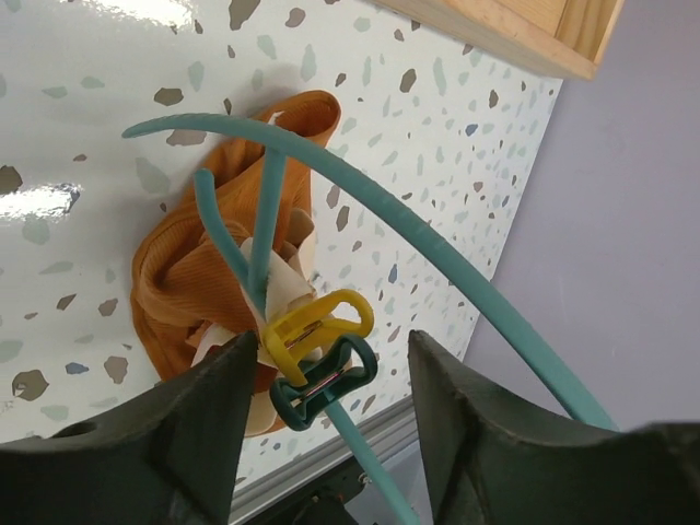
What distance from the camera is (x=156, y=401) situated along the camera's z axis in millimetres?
87

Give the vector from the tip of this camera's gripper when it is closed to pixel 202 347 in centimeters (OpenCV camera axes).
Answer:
(-7.7, 2.1, 8.7)

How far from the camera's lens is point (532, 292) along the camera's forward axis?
0.564 meters

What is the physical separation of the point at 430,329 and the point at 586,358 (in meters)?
0.200

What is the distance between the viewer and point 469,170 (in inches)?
16.96

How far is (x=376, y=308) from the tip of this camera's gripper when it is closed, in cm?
26.9

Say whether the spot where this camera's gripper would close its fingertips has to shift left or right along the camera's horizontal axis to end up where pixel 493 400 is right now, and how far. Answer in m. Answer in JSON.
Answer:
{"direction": "right", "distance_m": 0.036}

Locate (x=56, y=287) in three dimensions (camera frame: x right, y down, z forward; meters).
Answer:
(-0.146, 0.010, 0.205)

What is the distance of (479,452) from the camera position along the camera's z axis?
0.069 meters

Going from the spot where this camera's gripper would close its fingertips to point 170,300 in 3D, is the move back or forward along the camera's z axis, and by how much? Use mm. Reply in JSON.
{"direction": "forward", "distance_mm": 74}

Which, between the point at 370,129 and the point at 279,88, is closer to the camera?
the point at 279,88

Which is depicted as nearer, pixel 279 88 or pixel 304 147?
pixel 304 147

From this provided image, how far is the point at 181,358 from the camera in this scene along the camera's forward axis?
26.0cm

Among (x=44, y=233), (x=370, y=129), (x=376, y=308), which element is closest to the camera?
(x=44, y=233)

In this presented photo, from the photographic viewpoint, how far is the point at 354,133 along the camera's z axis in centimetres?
30.2

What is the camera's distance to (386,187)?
1.152 ft

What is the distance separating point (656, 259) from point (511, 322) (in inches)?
18.21

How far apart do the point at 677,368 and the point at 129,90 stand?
56.1 cm

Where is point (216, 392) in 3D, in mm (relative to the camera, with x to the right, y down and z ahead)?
(-34, 30, 101)

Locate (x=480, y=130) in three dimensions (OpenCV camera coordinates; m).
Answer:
(0.121, -0.132, 0.415)

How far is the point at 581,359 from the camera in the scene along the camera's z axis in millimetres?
530

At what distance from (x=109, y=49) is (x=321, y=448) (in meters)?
0.402

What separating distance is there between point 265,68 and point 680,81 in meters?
0.435

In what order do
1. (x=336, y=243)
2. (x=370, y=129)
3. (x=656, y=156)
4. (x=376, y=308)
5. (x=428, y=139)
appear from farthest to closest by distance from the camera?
1. (x=656, y=156)
2. (x=376, y=308)
3. (x=428, y=139)
4. (x=336, y=243)
5. (x=370, y=129)

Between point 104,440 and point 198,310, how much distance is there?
0.549 ft

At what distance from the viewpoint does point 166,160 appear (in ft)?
0.714

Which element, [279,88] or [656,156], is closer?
[279,88]
